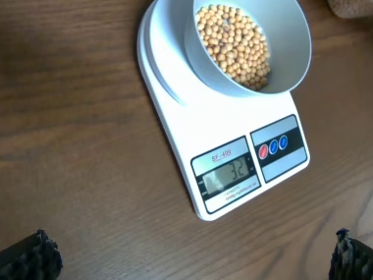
does the gripper's pointing line pass within 0.05 meters of the display at (231, 171)
A. No B. Yes
A
